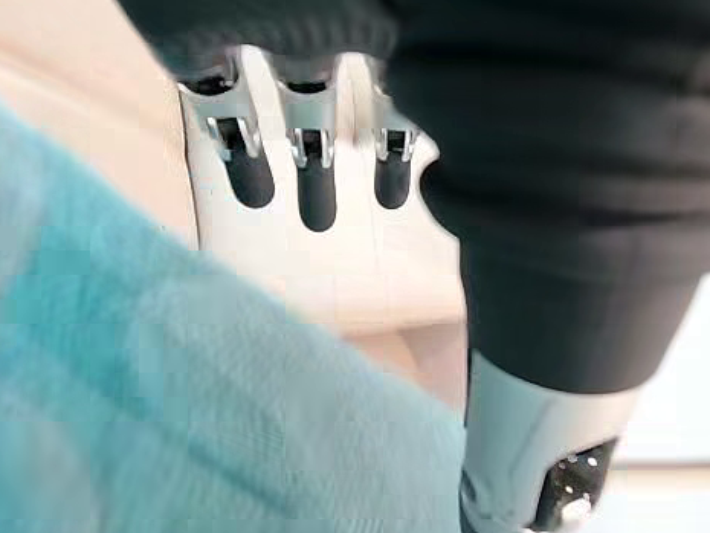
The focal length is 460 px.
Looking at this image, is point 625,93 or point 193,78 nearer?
point 625,93

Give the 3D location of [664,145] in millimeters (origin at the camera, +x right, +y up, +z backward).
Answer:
(33, 13, -48)

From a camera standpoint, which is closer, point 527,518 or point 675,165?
point 675,165

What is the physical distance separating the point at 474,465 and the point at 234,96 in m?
0.116

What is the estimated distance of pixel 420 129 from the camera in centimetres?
6.2

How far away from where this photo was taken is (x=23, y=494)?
0.238ft

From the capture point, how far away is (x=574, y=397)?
59mm

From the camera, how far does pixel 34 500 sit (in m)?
0.073

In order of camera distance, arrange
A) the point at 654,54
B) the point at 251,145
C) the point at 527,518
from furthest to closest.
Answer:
the point at 251,145, the point at 527,518, the point at 654,54

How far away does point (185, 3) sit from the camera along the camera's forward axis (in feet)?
0.241

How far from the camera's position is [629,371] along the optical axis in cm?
5.9

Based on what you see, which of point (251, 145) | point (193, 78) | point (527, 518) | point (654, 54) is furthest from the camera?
point (251, 145)

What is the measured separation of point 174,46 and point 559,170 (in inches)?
2.73

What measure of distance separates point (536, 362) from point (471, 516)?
35 mm

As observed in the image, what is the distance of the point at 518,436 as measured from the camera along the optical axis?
2.58 inches

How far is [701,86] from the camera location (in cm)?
4.6

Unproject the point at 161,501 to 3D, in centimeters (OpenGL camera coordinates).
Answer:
(-3.2, -3.8, -7.5)

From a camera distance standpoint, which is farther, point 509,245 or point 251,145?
point 251,145

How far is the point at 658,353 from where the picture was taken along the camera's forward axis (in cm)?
6.0

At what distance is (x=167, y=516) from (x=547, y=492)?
61mm

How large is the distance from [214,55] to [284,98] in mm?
53

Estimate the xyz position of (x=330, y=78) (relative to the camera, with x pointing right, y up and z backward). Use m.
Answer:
(-0.007, 0.054, -0.141)
